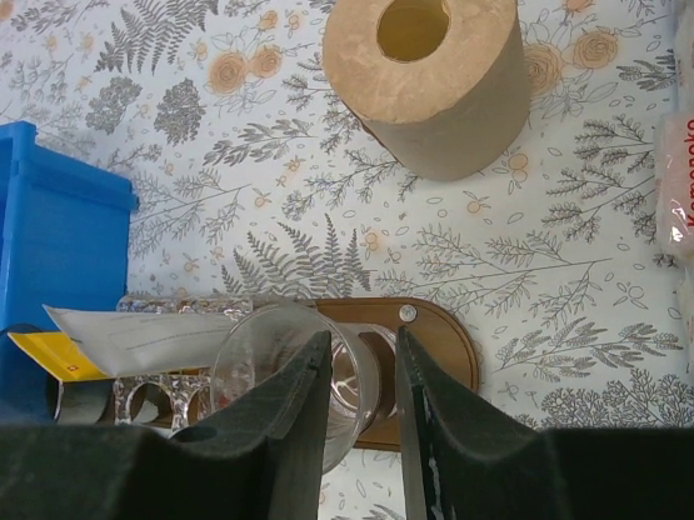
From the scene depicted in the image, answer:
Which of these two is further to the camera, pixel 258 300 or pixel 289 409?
pixel 258 300

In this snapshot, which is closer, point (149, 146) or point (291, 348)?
point (291, 348)

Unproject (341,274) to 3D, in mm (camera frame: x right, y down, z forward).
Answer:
(-4, 11, 375)

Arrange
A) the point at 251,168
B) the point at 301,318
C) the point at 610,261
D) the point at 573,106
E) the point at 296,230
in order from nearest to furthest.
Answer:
1. the point at 301,318
2. the point at 610,261
3. the point at 573,106
4. the point at 296,230
5. the point at 251,168

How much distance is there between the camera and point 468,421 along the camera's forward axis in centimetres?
7.6

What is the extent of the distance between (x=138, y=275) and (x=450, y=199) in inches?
11.55

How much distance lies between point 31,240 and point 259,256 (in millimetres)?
168

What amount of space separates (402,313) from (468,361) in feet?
0.173

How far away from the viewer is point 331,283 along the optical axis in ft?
1.238

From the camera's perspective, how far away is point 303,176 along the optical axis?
40.0cm

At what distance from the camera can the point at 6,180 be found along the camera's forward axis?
48.0 cm

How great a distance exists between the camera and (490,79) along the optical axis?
247 mm

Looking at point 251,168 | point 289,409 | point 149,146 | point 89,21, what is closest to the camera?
point 289,409

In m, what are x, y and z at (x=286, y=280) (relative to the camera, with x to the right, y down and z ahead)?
(-0.048, 0.017, 0.394)

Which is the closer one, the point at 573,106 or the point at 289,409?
the point at 289,409

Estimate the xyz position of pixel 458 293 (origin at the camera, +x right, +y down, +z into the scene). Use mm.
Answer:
(77, 23, 337)

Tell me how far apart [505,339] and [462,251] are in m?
0.066

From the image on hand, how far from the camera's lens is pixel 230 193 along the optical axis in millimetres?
428

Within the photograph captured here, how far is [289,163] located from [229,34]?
14.5 centimetres

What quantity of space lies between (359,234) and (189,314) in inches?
5.75

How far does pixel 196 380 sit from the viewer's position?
0.288 m

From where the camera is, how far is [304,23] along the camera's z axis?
0.419 meters

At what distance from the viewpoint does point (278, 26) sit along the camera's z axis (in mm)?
430
